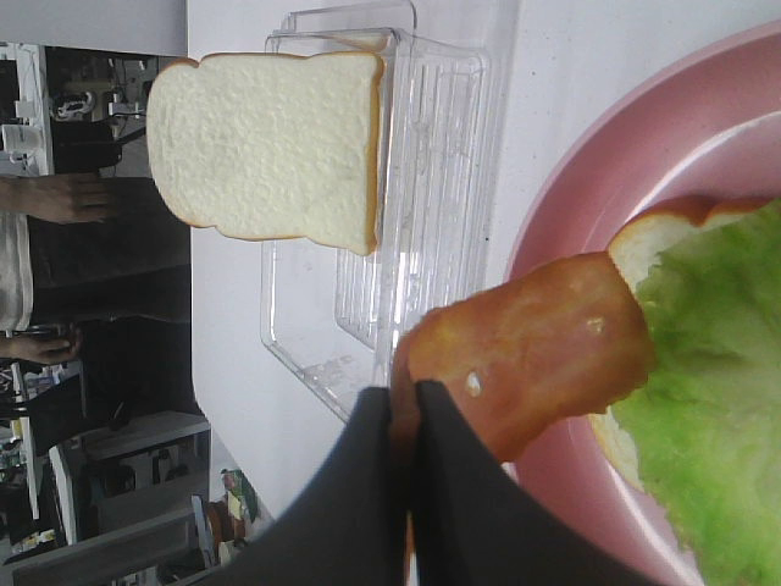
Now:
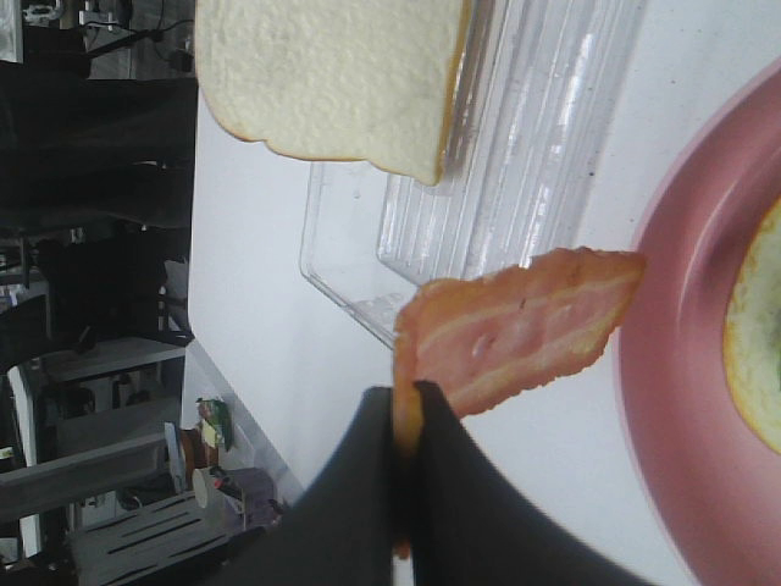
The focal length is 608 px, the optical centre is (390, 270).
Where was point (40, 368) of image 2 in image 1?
[80, 446]
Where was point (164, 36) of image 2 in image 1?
hidden
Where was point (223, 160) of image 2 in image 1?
[212, 240]
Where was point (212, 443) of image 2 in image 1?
[238, 515]
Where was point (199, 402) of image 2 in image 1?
[224, 473]
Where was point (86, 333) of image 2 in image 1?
[120, 410]
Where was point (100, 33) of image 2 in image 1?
[129, 122]
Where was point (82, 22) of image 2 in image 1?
[111, 113]
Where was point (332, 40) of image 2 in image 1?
[263, 137]
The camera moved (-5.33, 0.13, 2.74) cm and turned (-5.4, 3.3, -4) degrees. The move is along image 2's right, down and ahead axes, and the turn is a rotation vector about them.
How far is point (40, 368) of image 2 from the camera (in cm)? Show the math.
In image 1: (80, 446)
Lens distortion: small
With the camera's turn undone = (80, 446) rotated by (5.4, -3.3, 4) degrees = (32, 367)
Parallax in x = 32 - 40 = -8 px, too small to triangulate
Estimated depth ≈ 233.1 cm
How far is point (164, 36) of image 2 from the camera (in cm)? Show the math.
In image 1: hidden, so can't triangulate
Estimated depth ≈ 247.5 cm
